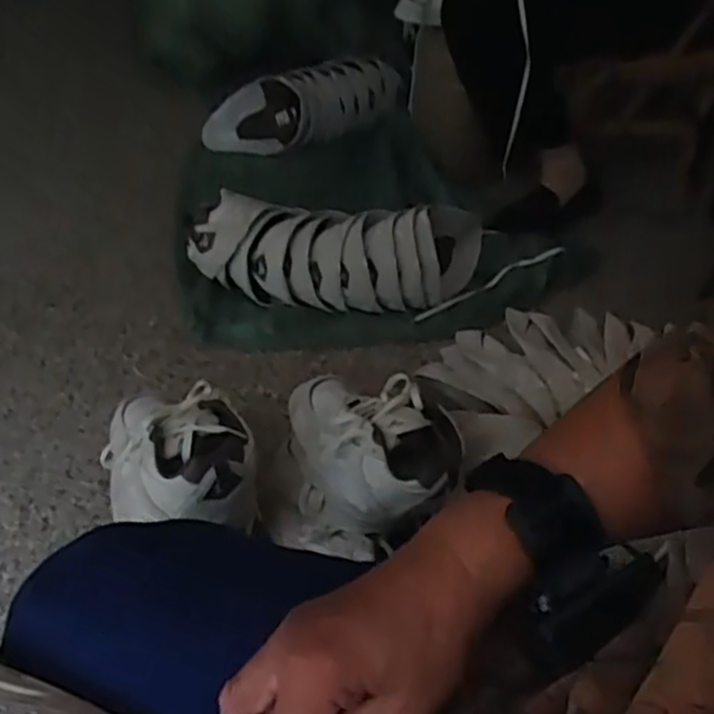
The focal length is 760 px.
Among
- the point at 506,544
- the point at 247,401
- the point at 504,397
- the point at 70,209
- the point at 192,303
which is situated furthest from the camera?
the point at 70,209

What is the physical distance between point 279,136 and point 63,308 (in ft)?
2.254

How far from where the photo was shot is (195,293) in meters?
1.249

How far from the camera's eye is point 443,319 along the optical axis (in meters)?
1.207

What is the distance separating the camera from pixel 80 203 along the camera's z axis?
1.458 metres

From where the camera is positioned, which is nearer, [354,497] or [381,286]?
[354,497]

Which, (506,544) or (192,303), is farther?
(192,303)

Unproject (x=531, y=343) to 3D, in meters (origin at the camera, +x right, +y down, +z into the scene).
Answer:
(0.224, -0.017, 0.975)

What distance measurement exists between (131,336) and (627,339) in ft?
2.462

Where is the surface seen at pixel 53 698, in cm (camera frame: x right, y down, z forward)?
(-14.9, 16.8, 37.2)

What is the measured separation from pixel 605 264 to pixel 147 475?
3.009ft

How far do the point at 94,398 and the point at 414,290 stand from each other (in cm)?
51.6

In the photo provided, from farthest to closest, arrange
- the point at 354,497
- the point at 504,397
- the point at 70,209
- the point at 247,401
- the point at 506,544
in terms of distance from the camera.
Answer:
the point at 70,209 → the point at 247,401 → the point at 504,397 → the point at 354,497 → the point at 506,544

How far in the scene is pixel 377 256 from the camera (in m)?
1.177

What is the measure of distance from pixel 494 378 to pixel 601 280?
0.479m

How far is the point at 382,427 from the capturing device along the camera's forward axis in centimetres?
76.1

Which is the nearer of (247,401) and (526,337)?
(526,337)

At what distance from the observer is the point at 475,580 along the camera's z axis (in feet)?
1.027

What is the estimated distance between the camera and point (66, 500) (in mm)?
987

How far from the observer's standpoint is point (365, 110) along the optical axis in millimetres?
1682

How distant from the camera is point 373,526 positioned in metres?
0.783

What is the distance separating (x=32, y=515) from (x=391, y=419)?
510 millimetres

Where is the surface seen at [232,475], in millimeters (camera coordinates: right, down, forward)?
(-119, 112, 721)
